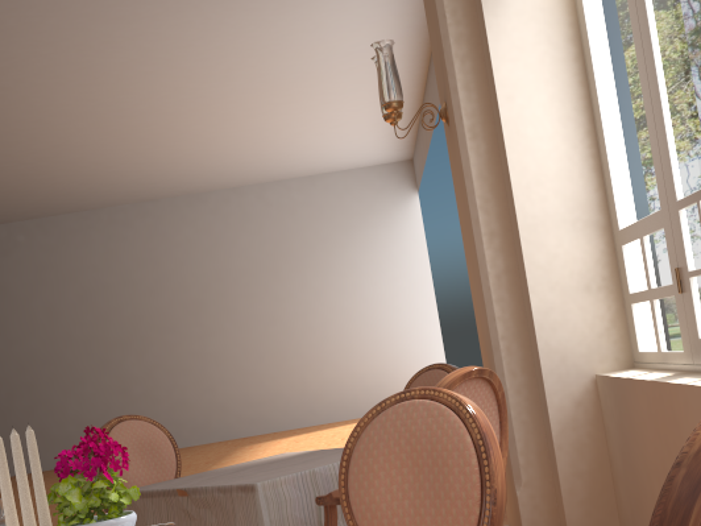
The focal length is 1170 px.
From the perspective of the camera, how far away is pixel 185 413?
18927 mm

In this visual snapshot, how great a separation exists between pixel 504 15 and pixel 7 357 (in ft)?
52.5

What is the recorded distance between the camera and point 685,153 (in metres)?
3.30

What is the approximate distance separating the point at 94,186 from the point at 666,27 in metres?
14.6

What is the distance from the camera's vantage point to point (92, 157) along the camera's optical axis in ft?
49.5

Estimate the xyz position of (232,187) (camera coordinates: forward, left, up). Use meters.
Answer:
(19.18, 1.88, 1.19)

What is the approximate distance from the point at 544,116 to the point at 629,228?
0.59 metres

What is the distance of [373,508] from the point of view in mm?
2411

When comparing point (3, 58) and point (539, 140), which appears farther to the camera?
point (3, 58)

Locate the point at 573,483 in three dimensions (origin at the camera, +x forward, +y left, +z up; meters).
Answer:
(4.32, -0.84, -0.83)

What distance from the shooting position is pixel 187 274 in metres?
19.1

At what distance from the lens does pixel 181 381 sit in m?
19.0

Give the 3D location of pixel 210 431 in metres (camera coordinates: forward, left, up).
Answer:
(18.89, 2.26, -2.72)

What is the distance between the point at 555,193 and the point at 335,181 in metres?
14.8

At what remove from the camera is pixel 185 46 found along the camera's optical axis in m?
10.8

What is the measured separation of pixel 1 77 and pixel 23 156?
11.7 feet

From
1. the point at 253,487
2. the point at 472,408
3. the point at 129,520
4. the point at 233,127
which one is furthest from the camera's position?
the point at 233,127

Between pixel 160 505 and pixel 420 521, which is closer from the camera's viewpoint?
pixel 420 521

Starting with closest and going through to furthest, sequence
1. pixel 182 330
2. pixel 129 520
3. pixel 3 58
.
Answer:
pixel 129 520 → pixel 3 58 → pixel 182 330

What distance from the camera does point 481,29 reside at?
15.0 feet

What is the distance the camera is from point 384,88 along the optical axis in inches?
189

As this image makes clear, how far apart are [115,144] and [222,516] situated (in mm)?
11261

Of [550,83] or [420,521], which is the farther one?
[550,83]
